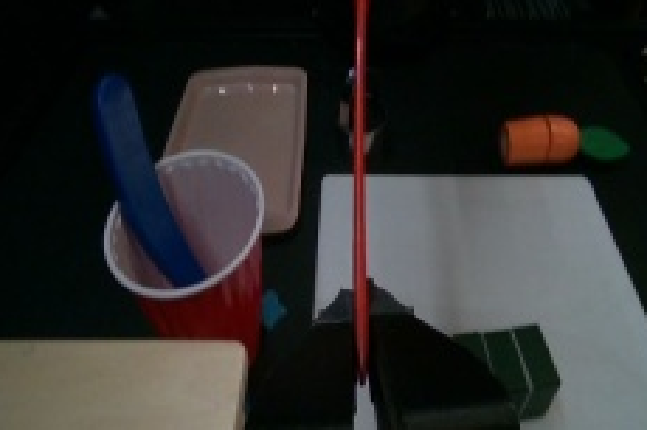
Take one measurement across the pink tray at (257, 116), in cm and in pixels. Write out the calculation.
Physical span ~ 15.3 cm
Edges: (167, 143), (302, 151)
Span in pixels = sqrt((302 - 167)**2 + (151 - 143)**2) = 135 px
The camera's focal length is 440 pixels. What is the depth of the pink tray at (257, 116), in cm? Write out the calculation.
Distance = focal length * physical span / span in pixels = 440 * 15.3 / 135 = 49.9 cm
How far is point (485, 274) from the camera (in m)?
0.39
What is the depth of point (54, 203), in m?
0.46
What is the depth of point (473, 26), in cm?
65.0
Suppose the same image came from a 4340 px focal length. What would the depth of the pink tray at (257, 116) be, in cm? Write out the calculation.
Distance = focal length * physical span / span in pixels = 4340 * 15.3 / 135 = 491.9 cm
